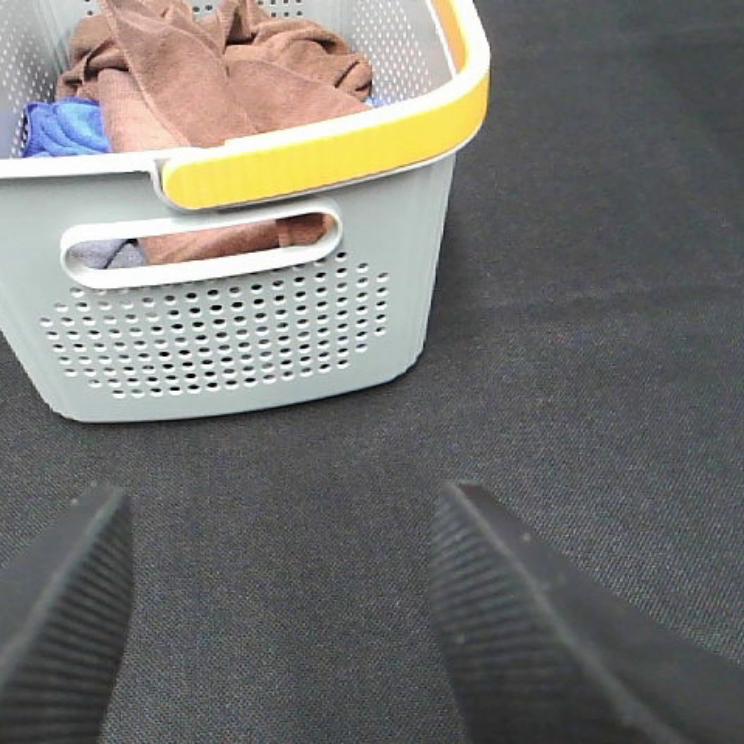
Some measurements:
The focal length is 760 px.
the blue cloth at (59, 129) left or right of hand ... left
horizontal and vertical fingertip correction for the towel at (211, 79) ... left: 38 millimetres and up: 52 millimetres
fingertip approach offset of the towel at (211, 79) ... 433 millimetres
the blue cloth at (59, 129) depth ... 503 millimetres
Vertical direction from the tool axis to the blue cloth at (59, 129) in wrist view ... up
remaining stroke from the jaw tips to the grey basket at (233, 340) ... 257 millimetres
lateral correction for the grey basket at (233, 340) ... left: 19 millimetres
